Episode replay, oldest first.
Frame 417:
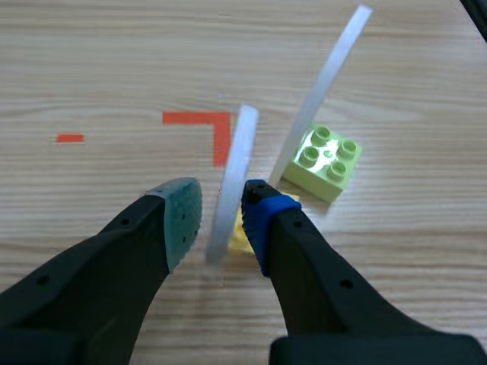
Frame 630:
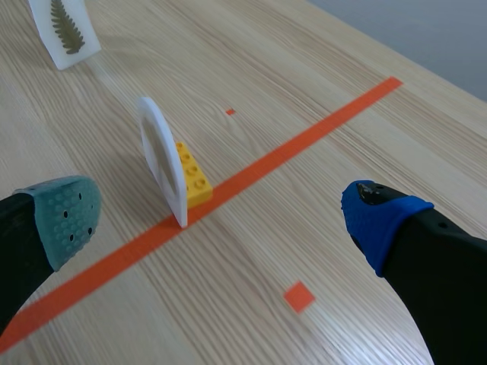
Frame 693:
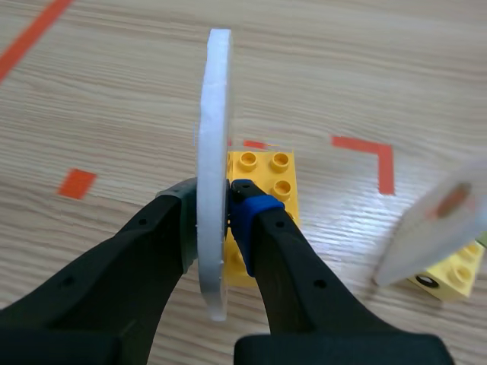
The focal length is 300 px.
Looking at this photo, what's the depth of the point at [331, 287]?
2.5 inches
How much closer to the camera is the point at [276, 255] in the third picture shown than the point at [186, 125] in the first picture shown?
4.3 inches
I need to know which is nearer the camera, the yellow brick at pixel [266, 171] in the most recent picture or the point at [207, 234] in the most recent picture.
the point at [207, 234] in the most recent picture
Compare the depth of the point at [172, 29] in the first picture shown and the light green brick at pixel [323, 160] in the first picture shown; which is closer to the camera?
the light green brick at pixel [323, 160] in the first picture shown
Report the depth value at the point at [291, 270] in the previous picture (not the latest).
9.8 inches
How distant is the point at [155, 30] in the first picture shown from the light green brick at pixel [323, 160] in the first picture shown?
6.5 inches
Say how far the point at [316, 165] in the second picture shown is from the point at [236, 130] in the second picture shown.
3.8 inches
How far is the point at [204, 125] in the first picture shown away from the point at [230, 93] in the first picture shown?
1.3 inches
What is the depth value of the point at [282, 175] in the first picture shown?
6.8 inches
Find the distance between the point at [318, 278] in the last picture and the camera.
2.6 inches
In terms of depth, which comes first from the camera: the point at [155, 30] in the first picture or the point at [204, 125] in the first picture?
the point at [204, 125] in the first picture
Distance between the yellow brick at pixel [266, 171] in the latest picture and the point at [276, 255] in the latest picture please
3.3 inches
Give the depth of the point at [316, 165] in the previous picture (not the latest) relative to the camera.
12.4 inches
